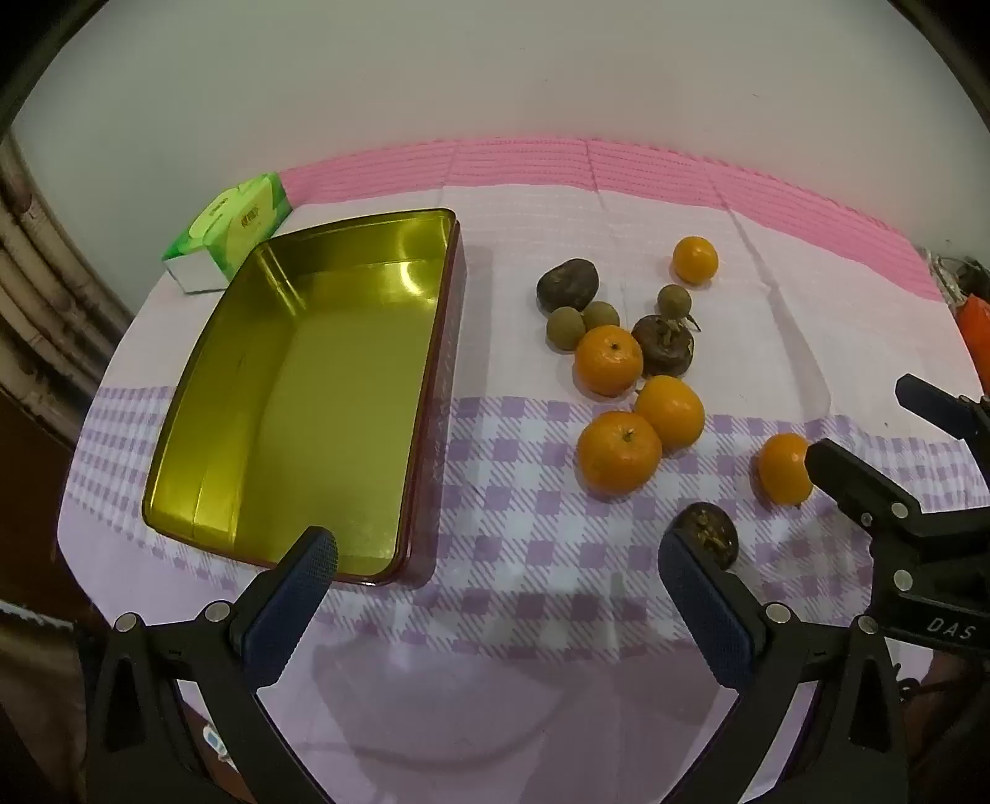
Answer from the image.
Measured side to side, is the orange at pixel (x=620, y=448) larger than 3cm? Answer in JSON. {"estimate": true}
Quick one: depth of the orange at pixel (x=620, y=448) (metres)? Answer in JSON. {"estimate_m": 0.173}
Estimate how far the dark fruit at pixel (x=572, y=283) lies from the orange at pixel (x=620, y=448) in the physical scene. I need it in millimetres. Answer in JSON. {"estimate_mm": 112}
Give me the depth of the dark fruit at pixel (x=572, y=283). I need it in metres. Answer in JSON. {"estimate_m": 0.225}
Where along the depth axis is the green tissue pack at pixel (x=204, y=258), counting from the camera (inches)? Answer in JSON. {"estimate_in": 10.6}
